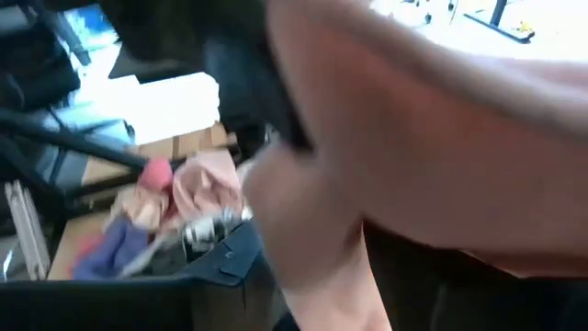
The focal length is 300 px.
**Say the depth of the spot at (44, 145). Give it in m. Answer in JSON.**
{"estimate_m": 0.435}

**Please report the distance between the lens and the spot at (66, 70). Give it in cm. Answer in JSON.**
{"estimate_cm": 179.9}

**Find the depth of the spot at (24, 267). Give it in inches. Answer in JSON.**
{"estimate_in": 18.5}

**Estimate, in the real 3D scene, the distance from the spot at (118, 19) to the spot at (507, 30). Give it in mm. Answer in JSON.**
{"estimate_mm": 3363}

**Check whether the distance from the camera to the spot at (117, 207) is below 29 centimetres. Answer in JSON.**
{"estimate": false}

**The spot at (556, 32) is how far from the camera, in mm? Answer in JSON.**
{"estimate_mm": 2499}

